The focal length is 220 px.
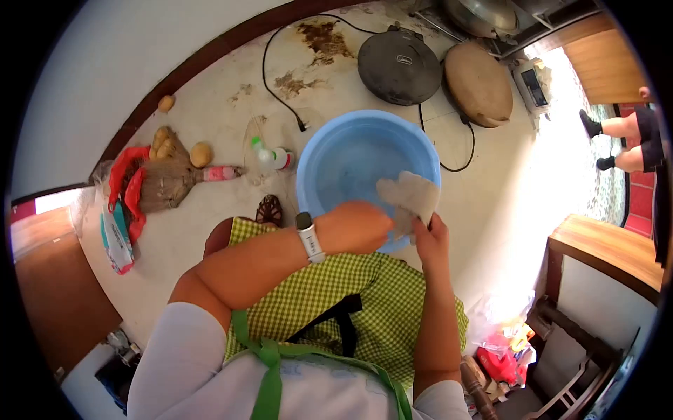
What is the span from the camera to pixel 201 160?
0.63 meters

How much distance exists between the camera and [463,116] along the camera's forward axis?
0.62 metres

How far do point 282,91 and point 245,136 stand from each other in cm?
20.1

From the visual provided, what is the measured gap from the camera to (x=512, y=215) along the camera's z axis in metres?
0.71

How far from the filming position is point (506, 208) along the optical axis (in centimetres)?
71.0

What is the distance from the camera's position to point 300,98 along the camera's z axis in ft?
2.13

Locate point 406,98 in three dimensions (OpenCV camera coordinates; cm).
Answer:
(22.6, -39.5, 64.2)

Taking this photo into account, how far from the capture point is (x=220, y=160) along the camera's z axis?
0.69m

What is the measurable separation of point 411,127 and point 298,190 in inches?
13.01

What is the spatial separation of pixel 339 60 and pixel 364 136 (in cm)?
32.1

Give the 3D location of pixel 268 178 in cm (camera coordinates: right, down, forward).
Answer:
(-24.9, -11.9, 70.2)

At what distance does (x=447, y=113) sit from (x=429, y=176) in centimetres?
31.5

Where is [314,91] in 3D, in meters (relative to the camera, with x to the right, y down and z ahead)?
(-0.091, -0.415, 0.647)

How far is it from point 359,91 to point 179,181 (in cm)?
74.4

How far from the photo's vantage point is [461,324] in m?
0.35

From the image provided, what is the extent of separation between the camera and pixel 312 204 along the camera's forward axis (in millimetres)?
588

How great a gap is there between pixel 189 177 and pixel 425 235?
2.578ft

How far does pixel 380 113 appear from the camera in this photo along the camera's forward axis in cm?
48.6

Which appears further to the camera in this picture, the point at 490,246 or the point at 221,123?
the point at 490,246
